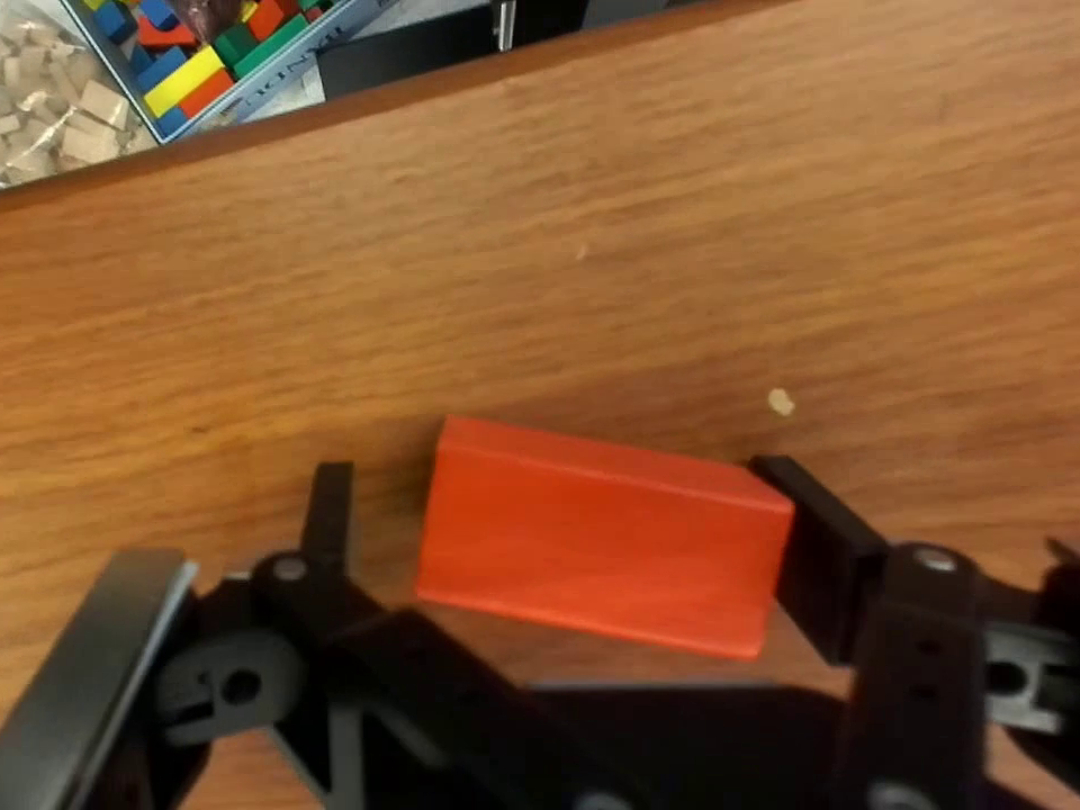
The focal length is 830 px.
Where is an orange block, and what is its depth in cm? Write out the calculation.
Location: (604, 538)
Edges: (428, 506), (779, 570)
Span in pixels = sqrt((779 - 428)^2 + (570 - 506)^2) = 357 px
True span ≈ 6.1 cm
Depth = focal length * true span / span in pixels = 830 * 6.1 / 357 = 14.2 cm
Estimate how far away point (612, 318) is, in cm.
17.0
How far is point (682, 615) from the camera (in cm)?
14.6
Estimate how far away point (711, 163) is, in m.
0.16
